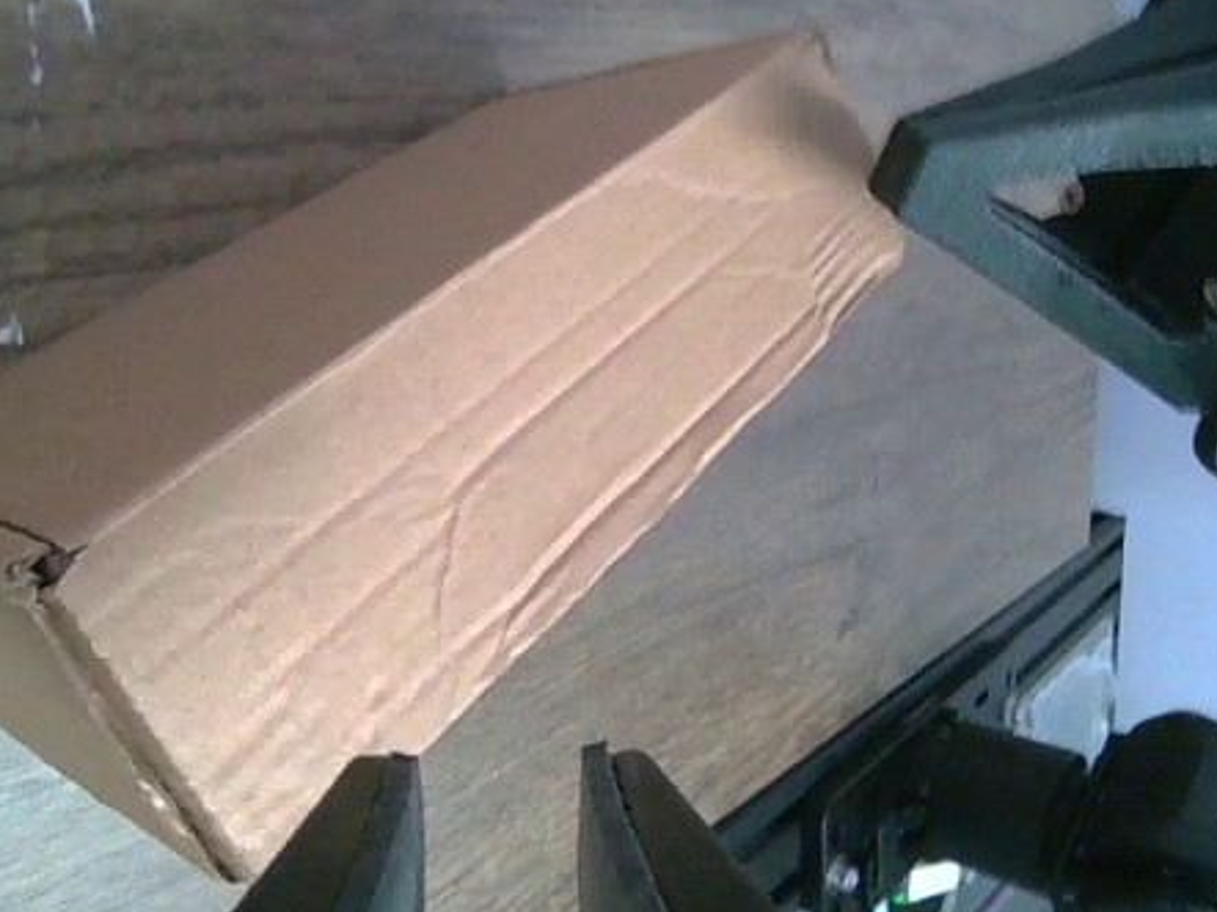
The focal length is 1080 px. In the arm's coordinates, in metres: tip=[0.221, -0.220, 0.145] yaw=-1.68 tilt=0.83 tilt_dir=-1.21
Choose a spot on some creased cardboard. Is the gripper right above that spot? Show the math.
Creased cardboard: pixel (243, 533)
Spot straight below the gripper: (245, 694)
Error right in the picture ≈ 0.002 m
Error up in the picture ≈ 0.019 m
Picture right, in the arm's axes = (cos(yaw), sin(yaw)) = (cos(-1.68), sin(-1.68)) = (-0.109, -0.994)
Picture up, in the arm's axes = (-sin(yaw), cos(yaw)) = (0.994, -0.109)
Move = error right × picture right + error up × picture up = 0.002 × (-0.109, -0.994) + 0.019 × (0.994, -0.109) = (0.019, -0.004) m
New position = tip + move = (0.221, -0.220) + (0.019, -0.004) = (0.240, -0.224) m
Distance to move = √(0.019² + (-0.004)²) = 0.019 m
Lined up (within 0.02 m)? 0.019 < 0.02, so yes
